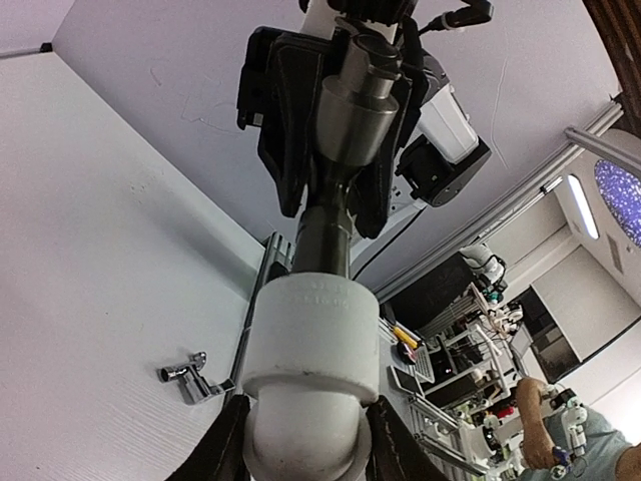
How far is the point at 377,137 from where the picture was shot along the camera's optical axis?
11.6 cm

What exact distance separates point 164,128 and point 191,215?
21.7 cm

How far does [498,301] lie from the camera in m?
3.049

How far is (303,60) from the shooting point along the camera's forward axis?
0.140m

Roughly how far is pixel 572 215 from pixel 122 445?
5.708 meters

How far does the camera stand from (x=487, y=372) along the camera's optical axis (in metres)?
2.359

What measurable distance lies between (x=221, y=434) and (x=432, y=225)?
759 millimetres

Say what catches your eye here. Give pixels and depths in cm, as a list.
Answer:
- white fitting [310, 351]: 7.9 cm
- chrome faucet [190, 379]: 39.2 cm
- dark faucet [346, 130]: 11.2 cm

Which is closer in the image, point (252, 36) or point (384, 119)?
point (384, 119)

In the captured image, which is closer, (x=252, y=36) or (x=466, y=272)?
(x=252, y=36)

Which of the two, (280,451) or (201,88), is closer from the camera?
(280,451)

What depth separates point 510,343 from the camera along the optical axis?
221.8 cm

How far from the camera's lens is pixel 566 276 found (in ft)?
14.503

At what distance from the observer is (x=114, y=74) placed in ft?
2.008

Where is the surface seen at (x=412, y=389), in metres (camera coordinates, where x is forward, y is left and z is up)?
(0.828, -0.270, -0.416)

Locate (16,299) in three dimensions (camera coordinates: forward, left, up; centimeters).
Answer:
(27.7, 33.0, -7.2)

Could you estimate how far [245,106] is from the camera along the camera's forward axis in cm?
18.1

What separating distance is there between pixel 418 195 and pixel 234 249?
1.251ft
